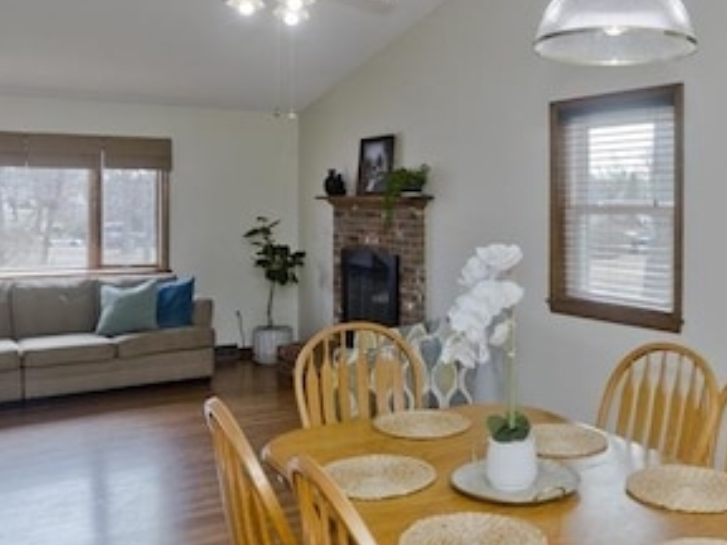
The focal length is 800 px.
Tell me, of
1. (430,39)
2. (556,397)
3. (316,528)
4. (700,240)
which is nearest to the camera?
(316,528)

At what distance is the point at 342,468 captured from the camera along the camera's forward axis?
86.1 inches

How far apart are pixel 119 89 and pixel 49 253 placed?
1486mm

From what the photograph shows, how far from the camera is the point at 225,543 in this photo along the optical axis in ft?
11.9

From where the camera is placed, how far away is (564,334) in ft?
14.3

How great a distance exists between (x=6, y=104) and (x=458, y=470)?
5871 millimetres

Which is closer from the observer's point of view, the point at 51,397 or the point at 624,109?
the point at 624,109

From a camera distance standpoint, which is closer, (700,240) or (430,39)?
(700,240)

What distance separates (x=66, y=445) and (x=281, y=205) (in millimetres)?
3254

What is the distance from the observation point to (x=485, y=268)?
1919 millimetres

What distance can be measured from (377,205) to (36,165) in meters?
2.79

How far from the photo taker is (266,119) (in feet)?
25.1

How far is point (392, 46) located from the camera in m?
5.94

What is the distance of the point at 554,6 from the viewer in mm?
1763

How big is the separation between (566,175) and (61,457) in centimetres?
323

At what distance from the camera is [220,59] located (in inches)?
242

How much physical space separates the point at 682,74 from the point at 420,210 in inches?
96.1

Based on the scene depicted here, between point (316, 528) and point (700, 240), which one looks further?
point (700, 240)

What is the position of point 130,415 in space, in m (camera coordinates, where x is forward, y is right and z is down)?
(5.81, -1.51, 0.94)

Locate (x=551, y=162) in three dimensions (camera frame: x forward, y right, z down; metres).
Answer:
(4.36, 1.06, -0.61)

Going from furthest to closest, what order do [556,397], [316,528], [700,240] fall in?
[556,397] → [700,240] → [316,528]

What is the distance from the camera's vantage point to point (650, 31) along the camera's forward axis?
1.67m

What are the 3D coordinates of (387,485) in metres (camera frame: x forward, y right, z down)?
(2.04, 0.07, 0.52)
